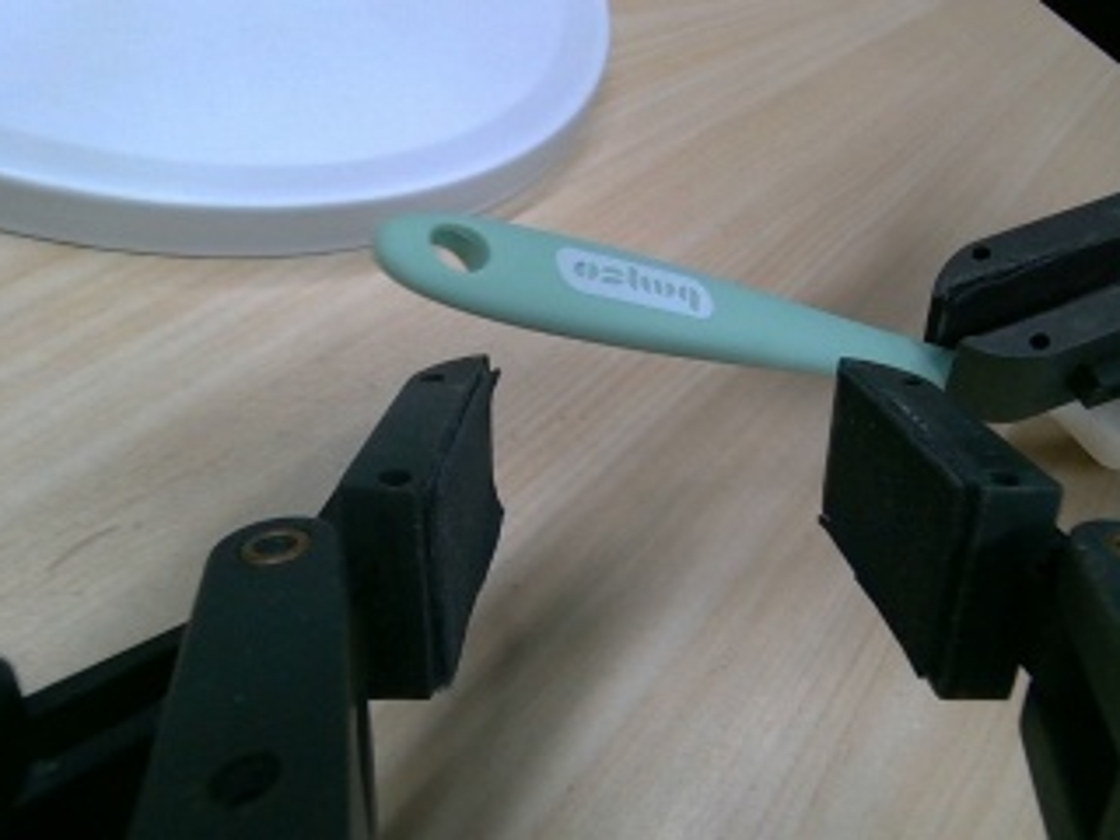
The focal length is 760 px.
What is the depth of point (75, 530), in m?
0.107
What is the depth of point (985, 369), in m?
0.128
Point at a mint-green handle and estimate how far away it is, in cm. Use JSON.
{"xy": [544, 281], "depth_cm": 9.3}
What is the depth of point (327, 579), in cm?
6.5
